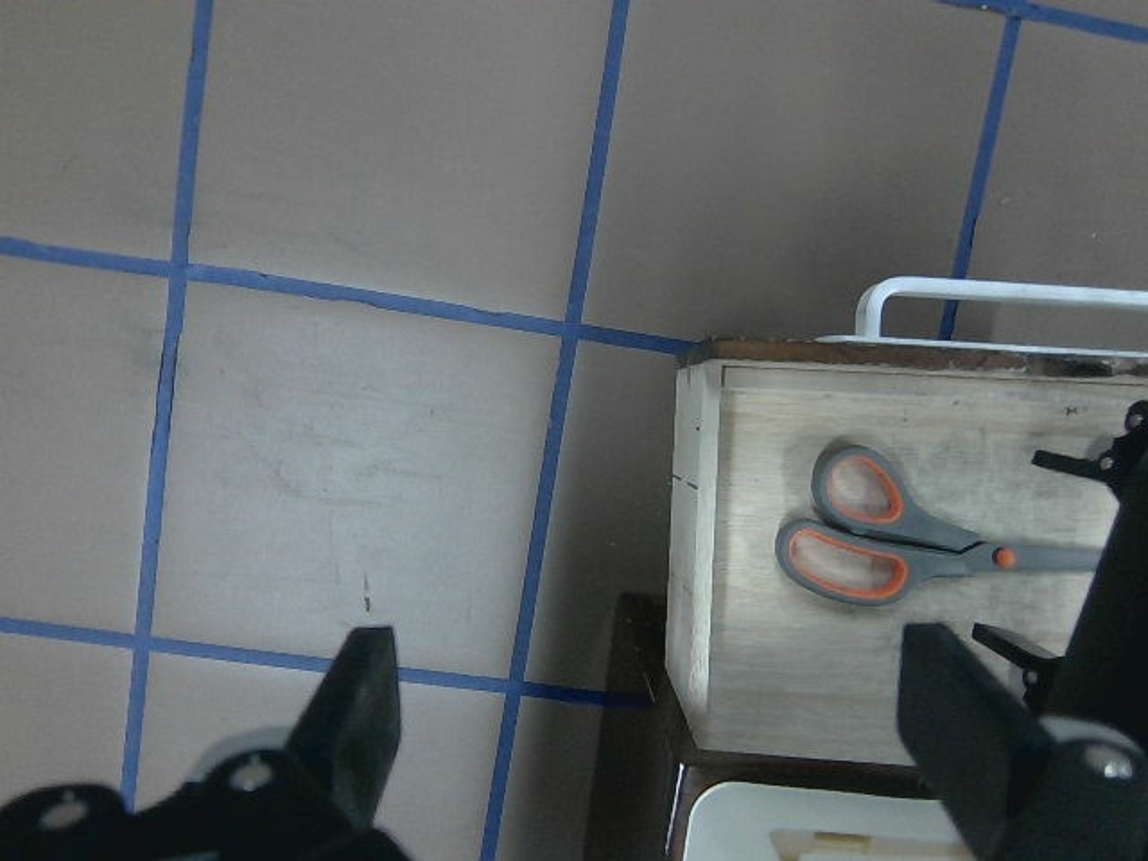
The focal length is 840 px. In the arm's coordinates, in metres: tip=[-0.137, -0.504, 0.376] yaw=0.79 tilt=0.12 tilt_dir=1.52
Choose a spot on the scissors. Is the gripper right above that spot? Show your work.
Scissors: at (895, 539)
Where the gripper would land: (567, 415)
Error right in the picture ~ 0.160 m
Error up in the picture ~ -0.052 m
Picture right, in the arm's axes = (cos(yaw), sin(yaw)) = (cos(0.79), sin(0.79)) = (0.704, 0.710)
Picture up, in the arm's axes = (-sin(yaw), cos(yaw)) = (-0.710, 0.704)
Move = error right * picture right + error up * picture up = 0.160 * (0.704, 0.710) + (-0.052) * (-0.710, 0.704) = (0.150, 0.077) m
New position = tip + move = (-0.137, -0.504) + (0.150, 0.077) = (0.013, -0.427) m
Length of the move = sqrt(0.150**2 + 0.077**2) = 0.169 m
Lined up (within 0.02 m)? 0.169 >= 0.02, so no
